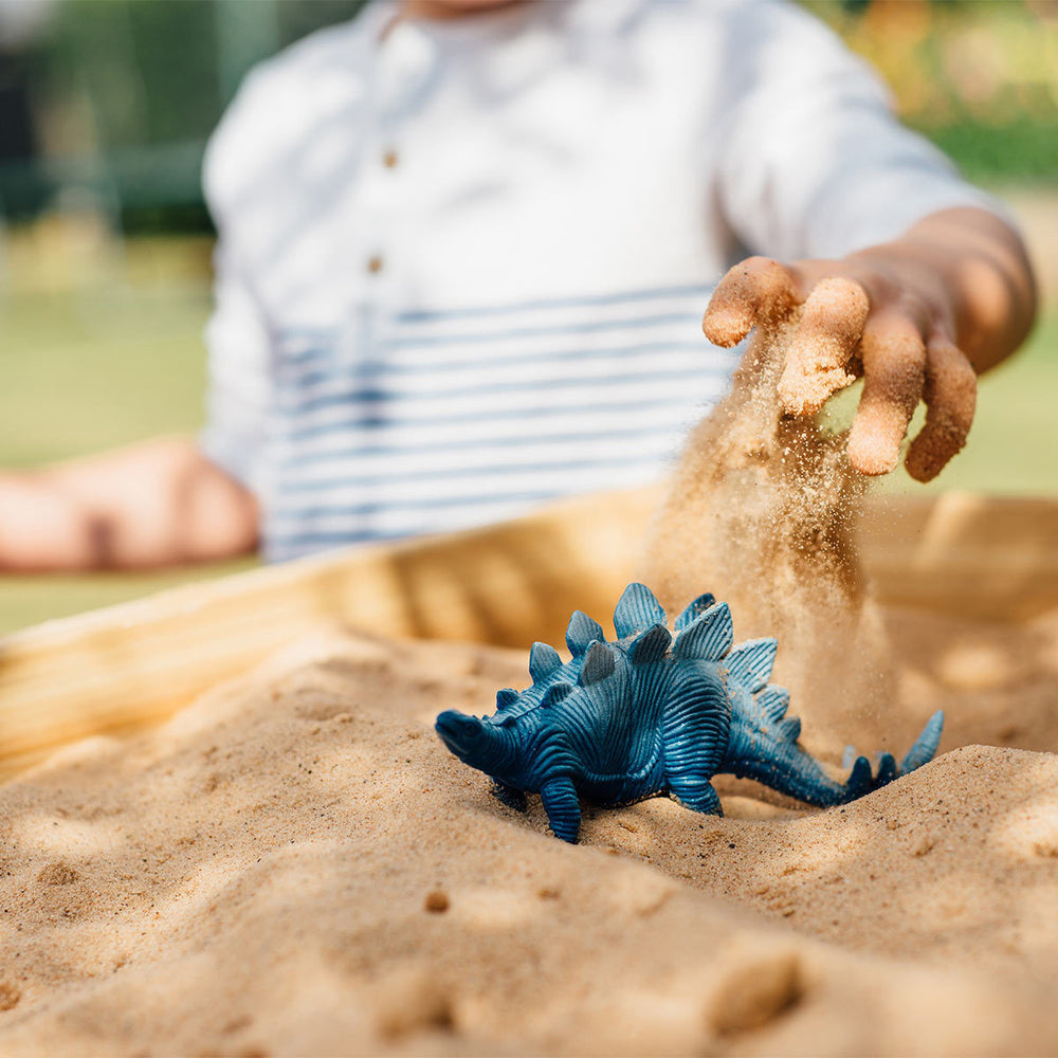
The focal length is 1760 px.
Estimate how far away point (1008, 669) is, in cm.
68.5
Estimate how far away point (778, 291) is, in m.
0.487
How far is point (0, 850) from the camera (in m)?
0.531
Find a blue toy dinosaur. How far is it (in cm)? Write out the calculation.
Position in the image: (653, 719)
Opposite edges: (437, 719), (941, 724)
Span in pixels = √((941 − 437)² + (724 − 719)²) = 504 px
True span ≈ 14.5 cm
Distance from the camera = focal length × true span / span in pixels = 1760 × 14.5 / 504 = 50.6 cm
